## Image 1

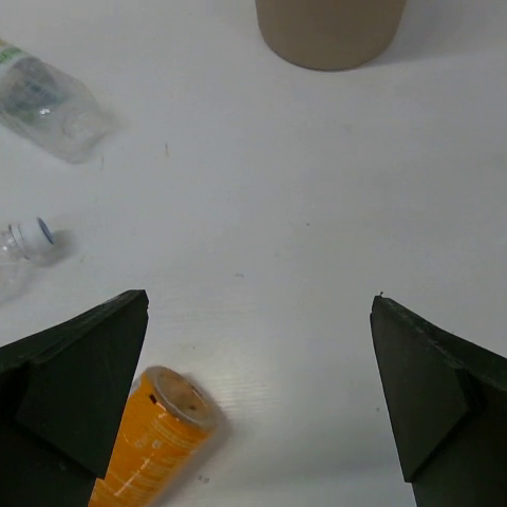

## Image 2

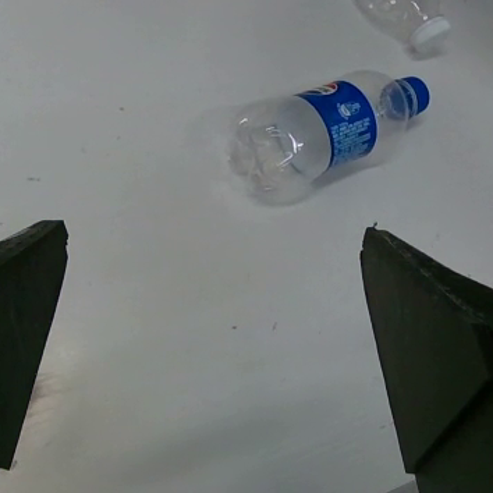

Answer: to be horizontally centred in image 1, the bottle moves right.
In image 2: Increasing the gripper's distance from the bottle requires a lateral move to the left.
